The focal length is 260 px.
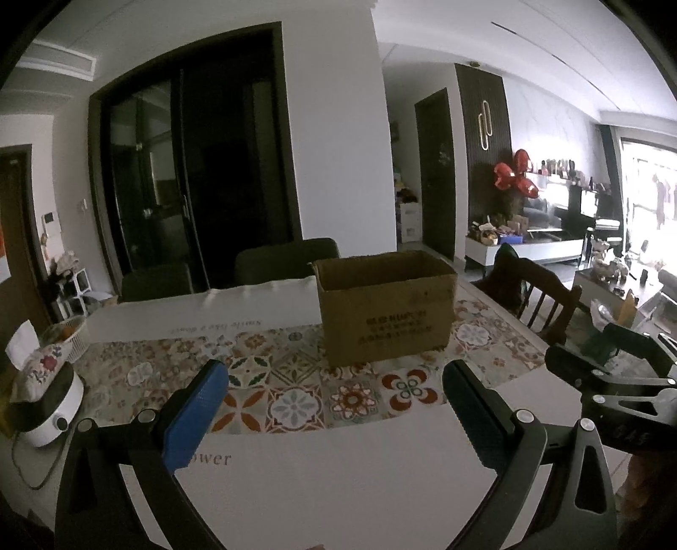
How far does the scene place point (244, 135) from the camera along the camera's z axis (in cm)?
138.8

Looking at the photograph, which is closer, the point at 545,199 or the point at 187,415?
the point at 187,415

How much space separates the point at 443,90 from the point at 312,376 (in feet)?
10.46

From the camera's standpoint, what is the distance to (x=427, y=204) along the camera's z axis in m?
3.32

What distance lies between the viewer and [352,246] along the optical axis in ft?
5.32

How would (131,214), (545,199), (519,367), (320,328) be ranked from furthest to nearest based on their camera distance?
(545,199)
(131,214)
(320,328)
(519,367)

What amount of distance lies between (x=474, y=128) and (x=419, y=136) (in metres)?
1.20

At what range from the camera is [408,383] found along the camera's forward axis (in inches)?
15.26

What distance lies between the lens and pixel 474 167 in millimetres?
2188

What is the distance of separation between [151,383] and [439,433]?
20.82 inches

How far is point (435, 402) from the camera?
1.123ft

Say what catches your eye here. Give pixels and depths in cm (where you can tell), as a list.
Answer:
- open brown cardboard box [387, 306]: 39.9 cm
- white table [339, 487]: 23.9 cm
- floral tile-patterned table runner [262, 380]: 42.4 cm
- white round appliance [51, 406]

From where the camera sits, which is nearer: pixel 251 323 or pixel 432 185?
pixel 251 323

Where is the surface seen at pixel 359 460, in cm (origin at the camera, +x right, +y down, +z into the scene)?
(2.9, 21.5, 27.2)

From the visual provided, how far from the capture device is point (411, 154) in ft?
11.36

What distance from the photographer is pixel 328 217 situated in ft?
5.00

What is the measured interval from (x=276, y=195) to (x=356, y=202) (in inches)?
20.11

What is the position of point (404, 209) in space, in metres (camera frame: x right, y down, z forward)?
(0.992, -1.118, 3.525)
